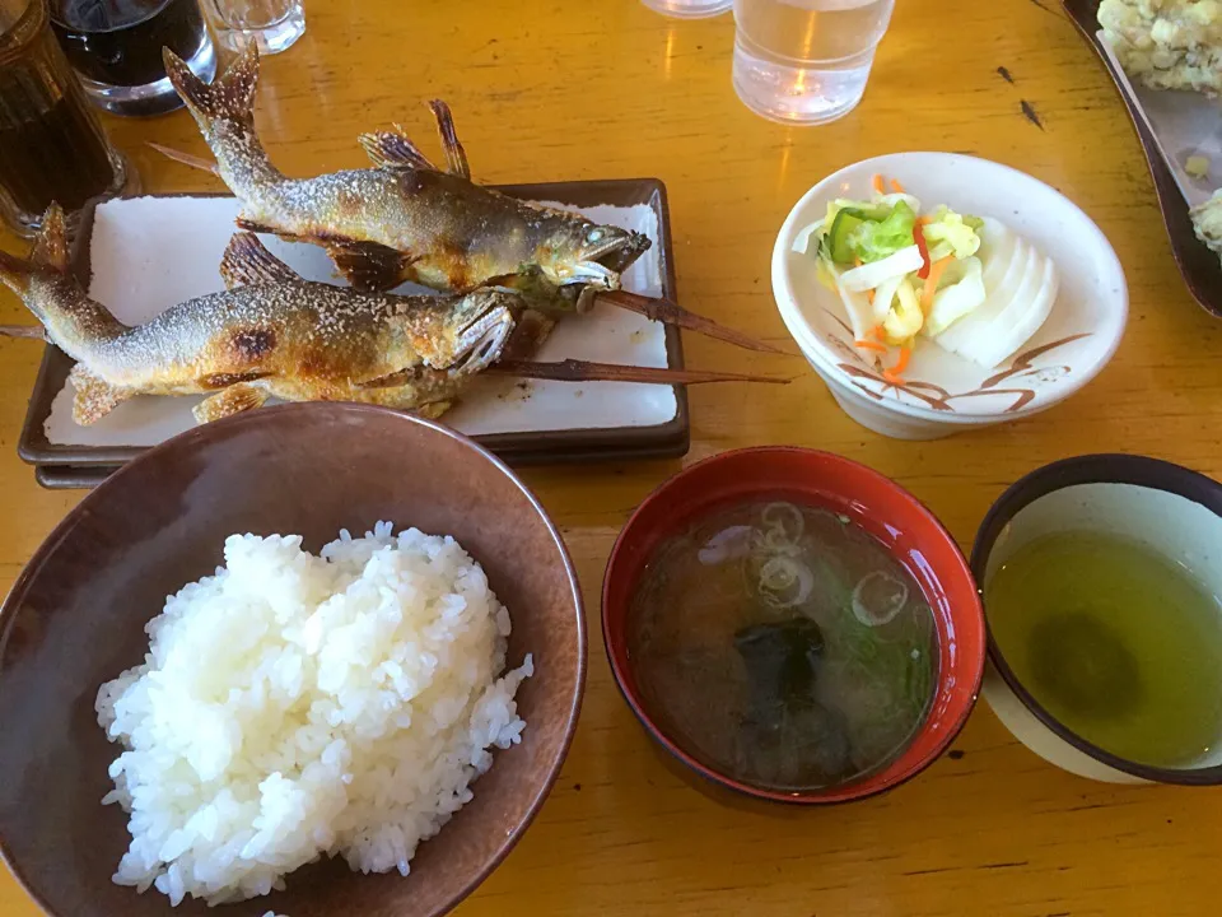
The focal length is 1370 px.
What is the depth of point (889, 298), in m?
0.45
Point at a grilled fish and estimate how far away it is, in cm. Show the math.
Location: (423, 217)
Edge pixels: (168, 74), (774, 349)
Size in the image = √((774 − 168)² + (349 − 74)²) = 665 px
Real size ≈ 22.9 cm
Depth = focal length × real size / size in the image = 1370 × 22.9 / 665 = 47.2 cm
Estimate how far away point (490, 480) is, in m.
0.39
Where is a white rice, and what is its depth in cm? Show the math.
Location: (307, 713)
Edge pixels: (116, 874), (494, 595)
Size in the image = √((494 − 116)² + (874 − 595)²) = 470 px
Real size ≈ 12.8 cm
Depth = focal length × real size / size in the image = 1370 × 12.8 / 470 = 37.3 cm
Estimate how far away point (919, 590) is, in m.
0.40
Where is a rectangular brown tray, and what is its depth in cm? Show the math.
Location: (497, 443)
Edge pixels: (23, 428), (675, 331)
Size in the image = √((675 − 23)² + (428 − 331)²) = 659 px
Real size ≈ 21.7 cm
Depth = focal length × real size / size in the image = 1370 × 21.7 / 659 = 45.1 cm
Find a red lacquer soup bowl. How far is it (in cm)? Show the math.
Location: (866, 512)
Edge pixels: (640, 504), (980, 673)
Size in the image = √((980 − 640)² + (673 − 504)²) = 380 px
Real size ≈ 11.0 cm
Depth = focal length × real size / size in the image = 1370 × 11.0 / 380 = 39.7 cm
